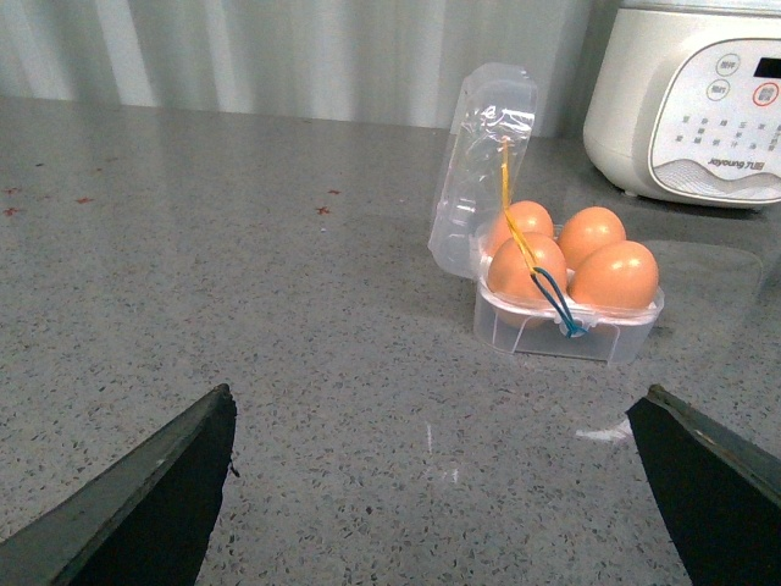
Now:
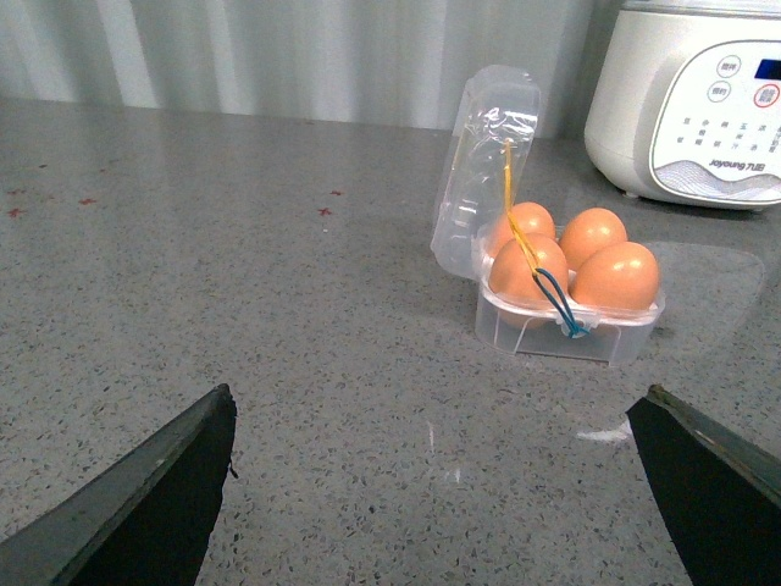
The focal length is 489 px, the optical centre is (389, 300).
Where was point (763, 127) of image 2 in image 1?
[762, 126]
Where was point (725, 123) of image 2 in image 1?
[724, 122]
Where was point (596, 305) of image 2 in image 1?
[594, 305]
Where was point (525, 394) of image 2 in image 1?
[523, 394]
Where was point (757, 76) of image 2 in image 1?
[756, 74]
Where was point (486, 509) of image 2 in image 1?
[484, 510]
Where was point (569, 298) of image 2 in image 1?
[567, 297]
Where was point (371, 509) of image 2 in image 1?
[368, 510]
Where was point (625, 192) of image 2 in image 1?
[624, 191]
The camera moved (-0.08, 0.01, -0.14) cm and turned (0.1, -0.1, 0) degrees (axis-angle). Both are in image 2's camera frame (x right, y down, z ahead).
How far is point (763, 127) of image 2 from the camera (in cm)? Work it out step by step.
Same point in image 1: (762, 126)
Lens distortion: small
Corrected for the turn = (762, 126) rotated by (-0.1, 0.1, 0) degrees = (763, 127)
Shift in x = 763 - 763 = 0 px, too small to triangulate
Depth by eye ~ 40.8 cm
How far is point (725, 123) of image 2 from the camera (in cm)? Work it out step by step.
Same point in image 1: (724, 122)
Lens distortion: small
Corrected for the turn = (724, 122) rotated by (-0.1, 0.1, 0) degrees = (725, 123)
Shift in x = 725 - 725 = 0 px, too small to triangulate
Depth by eye ~ 41.3 cm
